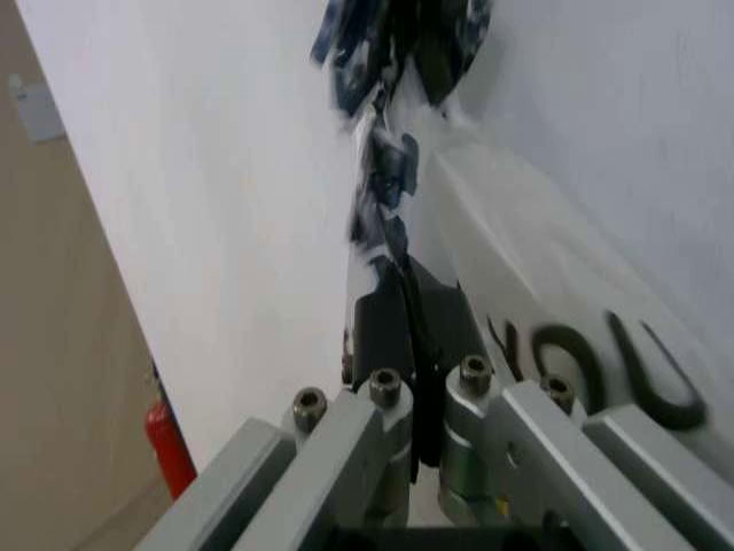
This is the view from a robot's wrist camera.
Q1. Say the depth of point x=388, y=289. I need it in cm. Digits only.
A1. 13

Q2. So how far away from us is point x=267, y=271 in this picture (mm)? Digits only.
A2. 376

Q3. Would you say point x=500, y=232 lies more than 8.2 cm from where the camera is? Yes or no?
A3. Yes.

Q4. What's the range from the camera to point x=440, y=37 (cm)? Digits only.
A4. 16

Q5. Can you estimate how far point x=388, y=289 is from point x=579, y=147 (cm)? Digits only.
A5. 11

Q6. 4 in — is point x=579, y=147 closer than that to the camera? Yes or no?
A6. No.

